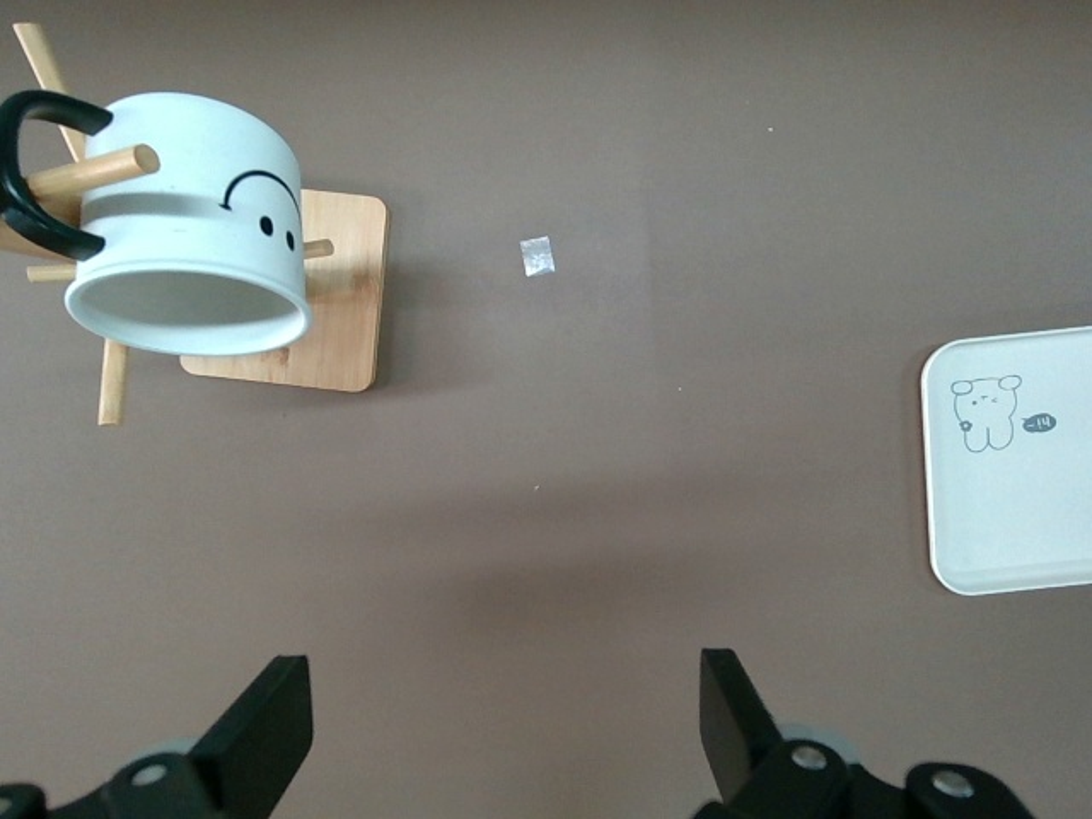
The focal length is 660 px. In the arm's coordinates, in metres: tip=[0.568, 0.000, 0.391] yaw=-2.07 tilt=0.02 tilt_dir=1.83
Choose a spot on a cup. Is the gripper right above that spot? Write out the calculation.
Cup: at (190, 220)
Going straight down, the gripper lands at: (546, 442)
Gap right in the image ≈ -0.133 m
Gap up in the image ≈ 0.134 m
Image right, in the arm's axes = (cos(yaw), sin(yaw)) = (cos(-2.07), sin(-2.07)) = (-0.479, -0.878)
Image up, in the arm's axes = (-sin(yaw), cos(yaw)) = (0.878, -0.479)
Move = gap right * image right + gap up * image up = -0.133 * (-0.479, -0.878) + 0.134 * (0.878, -0.479) = (0.181, 0.053) m
Goal = tip + move = (0.568, 0.000) + (0.181, 0.053) = (0.749, 0.053) m
Length of the move = sqrt(0.181^2 + 0.053^2) = 0.189 m
Lined up (within 0.02 m)? 0.189 >= 0.02, so no
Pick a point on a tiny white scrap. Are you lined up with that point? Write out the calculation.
Tiny white scrap: at (540, 256)
Going straight down, the gripper lands at: (546, 442)
Gap right in the image ≈ -0.002 m
Gap up in the image ≈ 0.155 m
Image right, in the arm's axes = (cos(yaw), sin(yaw)) = (cos(-2.07), sin(-2.07)) = (-0.479, -0.878)
Image up, in the arm's axes = (-sin(yaw), cos(yaw)) = (0.878, -0.479)
Move = gap right * image right + gap up * image up = -0.002 * (-0.479, -0.878) + 0.155 * (0.878, -0.479) = (0.137, -0.072) m
Goal = tip + move = (0.568, 0.000) + (0.137, -0.072) = (0.705, -0.072) m
Length of the move = sqrt(0.137^2 + (-0.072)^2) = 0.155 m
Lined up (within 0.02 m)? 0.155 >= 0.02, so no
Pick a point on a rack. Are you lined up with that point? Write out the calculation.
Rack: at (325, 335)
Going straight down, the gripper lands at: (546, 442)
Gap right in the image ≈ -0.181 m
Gap up in the image ≈ 0.095 m
Image right, in the arm's axes = (cos(yaw), sin(yaw)) = (cos(-2.07), sin(-2.07)) = (-0.479, -0.878)
Image up, in the arm's axes = (-sin(yaw), cos(yaw)) = (0.878, -0.479)
Move = gap right * image right + gap up * image up = -0.181 * (-0.479, -0.878) + 0.095 * (0.878, -0.479) = (0.170, 0.113) m
Goal = tip + move = (0.568, 0.000) + (0.170, 0.113) = (0.738, 0.113) m
Length of the move = sqrt(0.170^2 + 0.113^2) = 0.204 m
Lined up (within 0.02 m)? 0.204 >= 0.02, so no
